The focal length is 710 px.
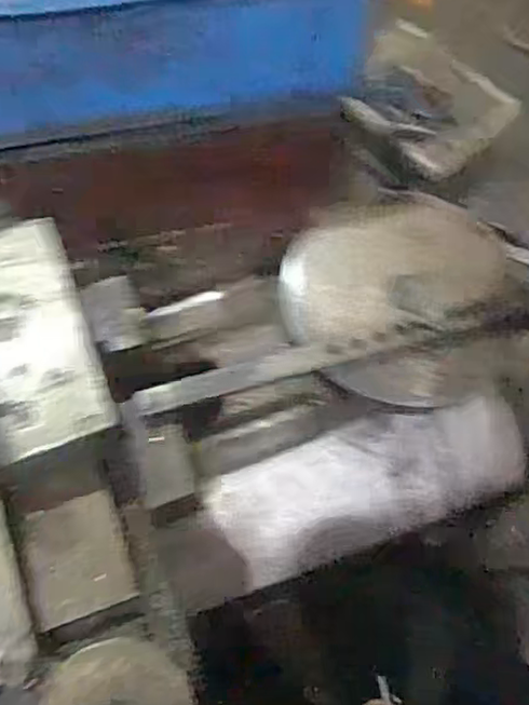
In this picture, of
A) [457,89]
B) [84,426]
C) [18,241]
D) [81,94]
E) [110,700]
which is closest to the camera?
[110,700]

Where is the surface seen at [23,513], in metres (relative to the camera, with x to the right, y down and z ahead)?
(-0.171, 0.114, 0.498)

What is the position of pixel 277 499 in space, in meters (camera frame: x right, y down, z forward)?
(0.012, 0.133, 0.636)

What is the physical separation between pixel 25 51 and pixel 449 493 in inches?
20.34

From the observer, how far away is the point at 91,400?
19.69 inches

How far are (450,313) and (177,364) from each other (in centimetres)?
22.5

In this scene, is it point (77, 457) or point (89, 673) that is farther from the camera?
point (77, 457)

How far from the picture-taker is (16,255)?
547 millimetres

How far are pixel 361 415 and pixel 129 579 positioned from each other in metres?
0.248

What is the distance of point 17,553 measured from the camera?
48.4 cm

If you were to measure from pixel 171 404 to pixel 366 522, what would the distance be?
0.768 ft

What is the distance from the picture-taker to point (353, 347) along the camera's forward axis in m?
0.551

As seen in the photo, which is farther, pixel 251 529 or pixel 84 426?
pixel 251 529

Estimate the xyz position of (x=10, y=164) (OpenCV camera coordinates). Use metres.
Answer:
(-0.208, -0.153, 0.607)

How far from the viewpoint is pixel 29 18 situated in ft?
1.878

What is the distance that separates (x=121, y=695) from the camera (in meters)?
0.442

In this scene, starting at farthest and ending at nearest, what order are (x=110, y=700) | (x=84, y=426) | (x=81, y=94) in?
(x=81, y=94) → (x=84, y=426) → (x=110, y=700)

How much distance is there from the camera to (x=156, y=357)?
587mm

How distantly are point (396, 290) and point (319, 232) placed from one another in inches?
3.23

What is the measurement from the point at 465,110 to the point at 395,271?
0.312 m

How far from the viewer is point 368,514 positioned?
65.8 cm

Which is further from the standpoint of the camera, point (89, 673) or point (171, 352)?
point (171, 352)

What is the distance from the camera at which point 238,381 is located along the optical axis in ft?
1.823
